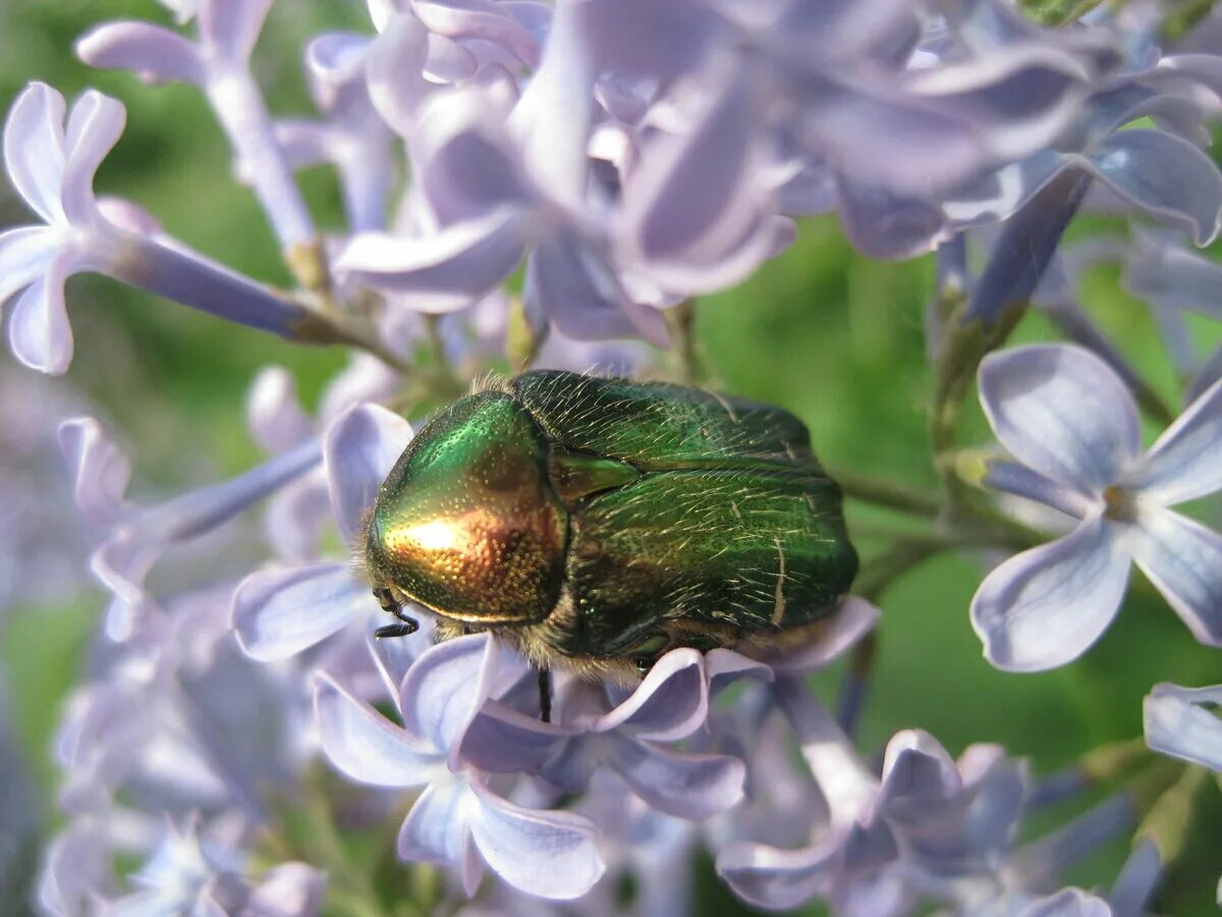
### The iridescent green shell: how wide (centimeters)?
1.0 cm

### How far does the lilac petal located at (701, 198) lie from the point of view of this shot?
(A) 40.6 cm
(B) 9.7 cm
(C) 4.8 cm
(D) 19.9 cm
C

